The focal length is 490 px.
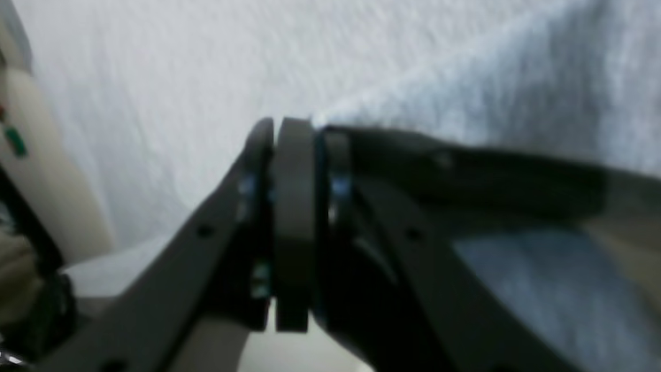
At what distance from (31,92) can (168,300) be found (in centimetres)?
67.4

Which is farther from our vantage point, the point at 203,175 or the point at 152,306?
the point at 203,175

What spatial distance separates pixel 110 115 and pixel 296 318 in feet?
1.243

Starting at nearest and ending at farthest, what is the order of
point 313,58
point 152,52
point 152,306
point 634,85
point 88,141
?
point 152,306
point 634,85
point 313,58
point 152,52
point 88,141

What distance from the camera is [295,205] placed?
92mm

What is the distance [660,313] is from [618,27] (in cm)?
8.0

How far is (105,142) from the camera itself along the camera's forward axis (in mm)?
454

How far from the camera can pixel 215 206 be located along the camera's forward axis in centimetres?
8.8

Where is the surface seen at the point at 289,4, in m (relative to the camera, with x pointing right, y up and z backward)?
(-0.018, 0.078, -0.211)

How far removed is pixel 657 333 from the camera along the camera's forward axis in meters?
0.141

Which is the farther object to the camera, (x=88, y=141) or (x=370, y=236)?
(x=88, y=141)

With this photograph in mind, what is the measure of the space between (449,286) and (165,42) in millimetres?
278

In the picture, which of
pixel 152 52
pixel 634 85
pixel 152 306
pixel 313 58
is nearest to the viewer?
pixel 152 306

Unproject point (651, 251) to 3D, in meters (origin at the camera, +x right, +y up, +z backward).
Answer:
(0.087, -0.018, -0.135)

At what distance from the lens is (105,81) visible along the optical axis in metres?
0.396

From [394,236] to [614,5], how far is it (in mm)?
86

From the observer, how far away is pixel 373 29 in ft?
0.608

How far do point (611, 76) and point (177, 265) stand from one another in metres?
0.111

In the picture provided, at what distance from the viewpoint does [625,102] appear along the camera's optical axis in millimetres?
122

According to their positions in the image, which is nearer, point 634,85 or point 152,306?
point 152,306

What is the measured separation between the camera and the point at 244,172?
9.5 cm

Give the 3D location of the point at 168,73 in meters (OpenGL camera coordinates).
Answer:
(-0.105, 0.073, -0.312)

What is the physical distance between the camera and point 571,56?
0.120 metres
